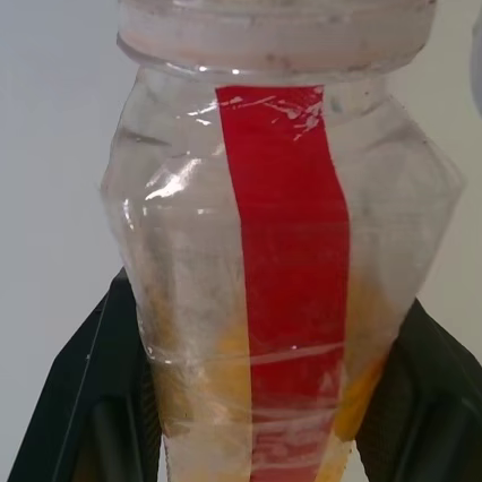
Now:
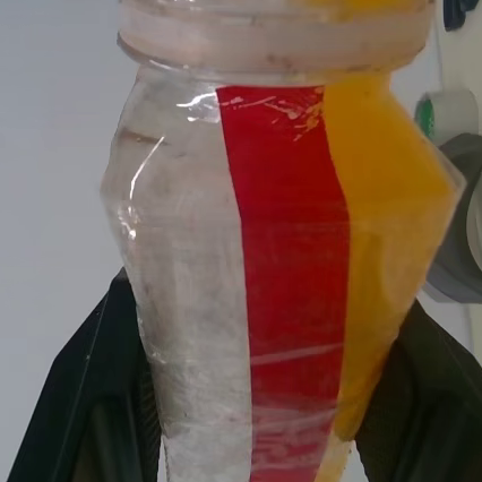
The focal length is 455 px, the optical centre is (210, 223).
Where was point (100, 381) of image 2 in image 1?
on the gripper
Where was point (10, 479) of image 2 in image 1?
on the gripper
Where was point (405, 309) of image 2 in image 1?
on the gripper
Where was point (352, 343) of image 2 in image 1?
on the gripper
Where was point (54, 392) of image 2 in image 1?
on the gripper
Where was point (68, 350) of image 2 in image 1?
on the gripper
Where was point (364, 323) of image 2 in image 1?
on the gripper
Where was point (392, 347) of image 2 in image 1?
on the gripper
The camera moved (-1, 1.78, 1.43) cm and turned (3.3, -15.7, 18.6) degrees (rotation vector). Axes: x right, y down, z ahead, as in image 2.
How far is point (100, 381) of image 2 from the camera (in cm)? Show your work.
Match in image 1: it moves with the camera, so can't triangulate
Depth ≈ 6.0 cm
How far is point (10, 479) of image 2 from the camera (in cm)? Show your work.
Match in image 1: it moves with the camera, so can't triangulate
Depth ≈ 5.3 cm
